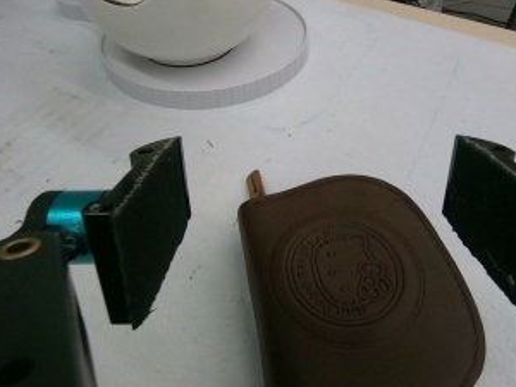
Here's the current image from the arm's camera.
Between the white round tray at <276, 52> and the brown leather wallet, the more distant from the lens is the white round tray.
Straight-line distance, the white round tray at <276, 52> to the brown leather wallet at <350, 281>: 0.200 meters.
